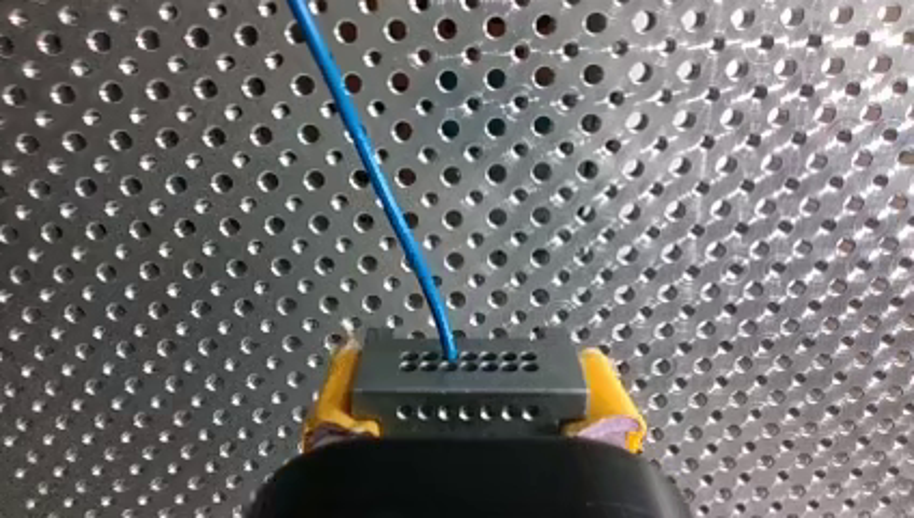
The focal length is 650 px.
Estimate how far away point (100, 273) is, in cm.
30.4
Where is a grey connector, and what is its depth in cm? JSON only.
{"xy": [468, 374], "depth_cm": 11.6}
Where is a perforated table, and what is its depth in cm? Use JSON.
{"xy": [699, 216], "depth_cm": 29.5}
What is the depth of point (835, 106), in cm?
27.8
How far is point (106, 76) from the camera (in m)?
0.270
